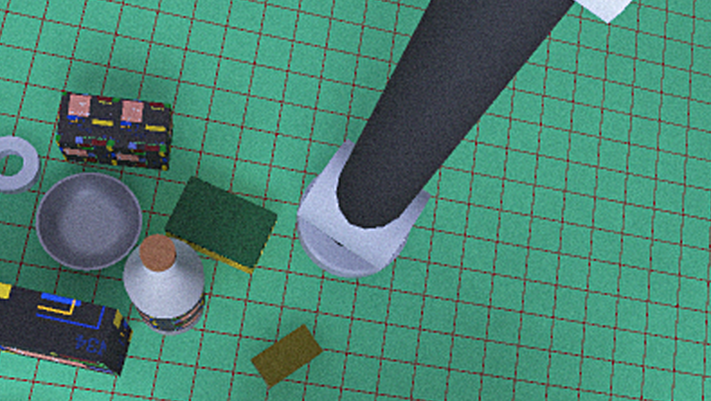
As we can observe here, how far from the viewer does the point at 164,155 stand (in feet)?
3.380

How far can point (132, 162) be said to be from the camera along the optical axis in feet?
3.492

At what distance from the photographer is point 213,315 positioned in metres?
1.052

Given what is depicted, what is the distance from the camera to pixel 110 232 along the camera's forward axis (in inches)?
41.53

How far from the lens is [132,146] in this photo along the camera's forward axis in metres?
1.013

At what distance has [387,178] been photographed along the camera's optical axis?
82.6cm

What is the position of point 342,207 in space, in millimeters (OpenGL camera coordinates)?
(-13, -8, -956)

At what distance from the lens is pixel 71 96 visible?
1017mm

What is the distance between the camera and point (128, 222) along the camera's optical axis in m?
1.055

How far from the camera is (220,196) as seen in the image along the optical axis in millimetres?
1049
